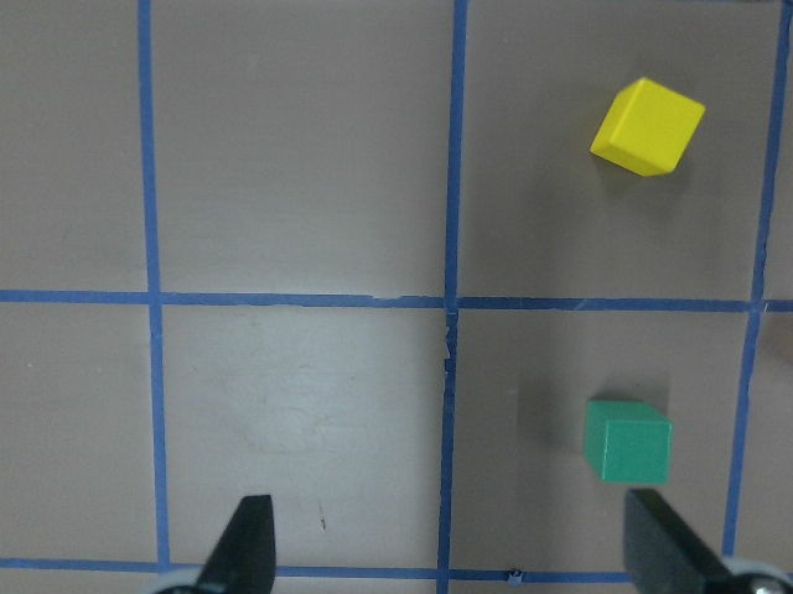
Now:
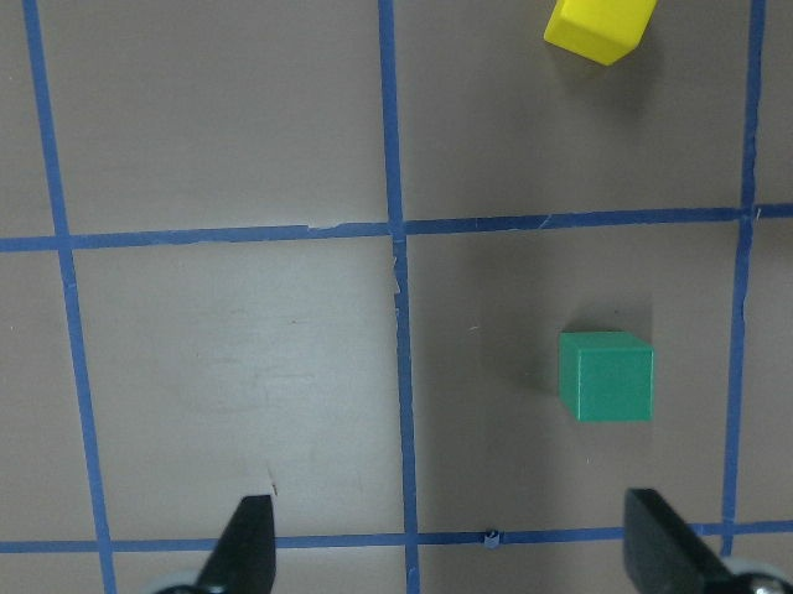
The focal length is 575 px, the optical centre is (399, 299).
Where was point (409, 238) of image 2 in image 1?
[461, 311]
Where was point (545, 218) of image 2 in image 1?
[581, 301]
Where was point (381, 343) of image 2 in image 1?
[429, 401]
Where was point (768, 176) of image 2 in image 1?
[776, 276]
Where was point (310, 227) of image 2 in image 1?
[374, 297]
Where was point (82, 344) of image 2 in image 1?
[162, 387]
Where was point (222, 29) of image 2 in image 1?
[310, 123]
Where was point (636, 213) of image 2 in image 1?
[660, 301]
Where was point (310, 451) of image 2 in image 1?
[359, 492]
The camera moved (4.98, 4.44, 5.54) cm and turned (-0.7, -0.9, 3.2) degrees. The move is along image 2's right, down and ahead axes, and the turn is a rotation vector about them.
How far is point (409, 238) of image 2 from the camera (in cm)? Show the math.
Match in image 1: (461, 311)
Lens distortion: small
With the camera's turn undone = (461, 311) rotated by (0.7, 0.9, -3.2) degrees = (471, 300)
Shift in x = 471 - 409 = 62 px
Pixels from centre = 471 - 399 = 72 px
Depth = (focal length * move right - pixels from centre * move ahead) / shift = (575 * 4.98 - 72 * 5.54) / 62 = (2863.5 - 398.88) / 62 = 2464.62 / 62 = 39.8 cm
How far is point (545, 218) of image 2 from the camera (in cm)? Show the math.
Match in image 1: (581, 301)
Lens distortion: small
With the camera's turn undone = (581, 301) rotated by (0.7, 0.9, -3.2) degrees = (591, 284)
Shift in y = 284 - 218 = 66 px
Pixels from centre = 284 - 299 = -15 px
Depth = (focal length * move down - pixels from centre * move ahead) / shift = (575 * 4.44 - (-15) * 5.54) / 66 = (2553 - (-83.1)) / 66 = 2636.1 / 66 = 39.9 cm
